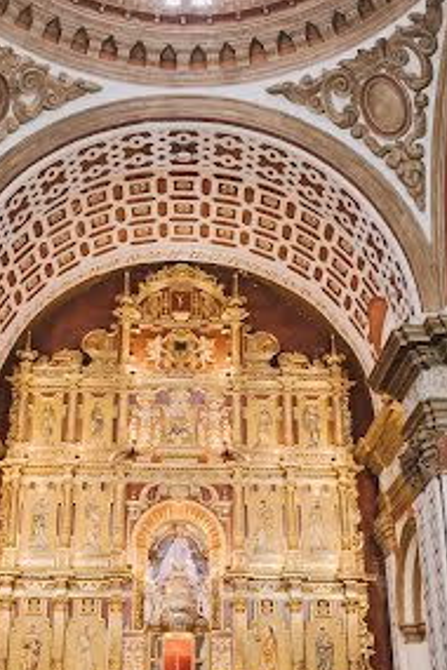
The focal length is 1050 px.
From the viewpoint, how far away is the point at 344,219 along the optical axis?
18.7 metres

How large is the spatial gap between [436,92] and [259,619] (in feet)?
34.6

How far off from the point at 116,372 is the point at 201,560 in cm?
430

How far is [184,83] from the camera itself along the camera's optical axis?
17.7 m

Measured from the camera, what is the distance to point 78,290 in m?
23.4

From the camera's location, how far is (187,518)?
21551 millimetres

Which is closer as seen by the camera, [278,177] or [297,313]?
[278,177]

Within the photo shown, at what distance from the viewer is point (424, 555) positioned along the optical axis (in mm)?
16025

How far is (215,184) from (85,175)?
2.64 m

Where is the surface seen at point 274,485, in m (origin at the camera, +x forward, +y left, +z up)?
(21.77, -1.02, -3.06)

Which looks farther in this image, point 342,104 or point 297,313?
point 297,313

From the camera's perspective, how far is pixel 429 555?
621 inches

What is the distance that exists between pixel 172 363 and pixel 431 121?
855 cm

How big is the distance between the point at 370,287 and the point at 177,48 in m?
5.89

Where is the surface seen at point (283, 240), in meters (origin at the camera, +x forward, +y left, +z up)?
(21.49, -1.22, 1.93)

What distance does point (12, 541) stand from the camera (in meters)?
20.9

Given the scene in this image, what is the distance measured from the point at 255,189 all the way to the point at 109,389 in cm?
549

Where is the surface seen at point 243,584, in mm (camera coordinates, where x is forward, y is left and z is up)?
(20874, -379, -4844)

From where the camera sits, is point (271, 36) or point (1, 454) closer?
point (271, 36)

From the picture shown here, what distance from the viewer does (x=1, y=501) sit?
2139 centimetres

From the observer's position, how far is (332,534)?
21.4m
